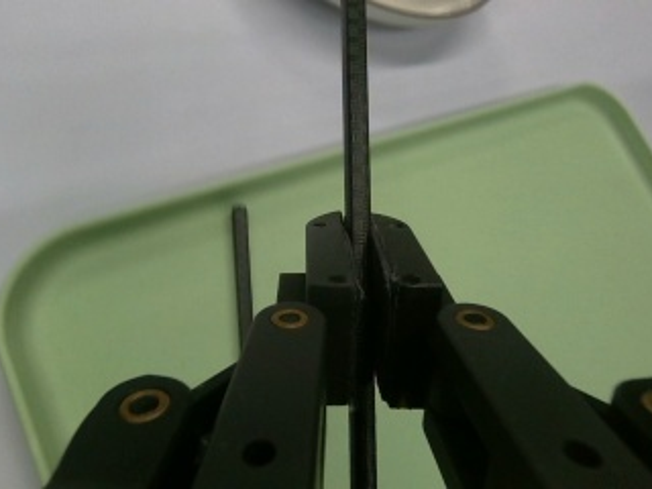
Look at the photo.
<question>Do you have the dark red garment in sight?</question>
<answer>no</answer>
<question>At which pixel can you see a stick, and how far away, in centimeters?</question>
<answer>(357, 123), 9.7 centimetres</answer>
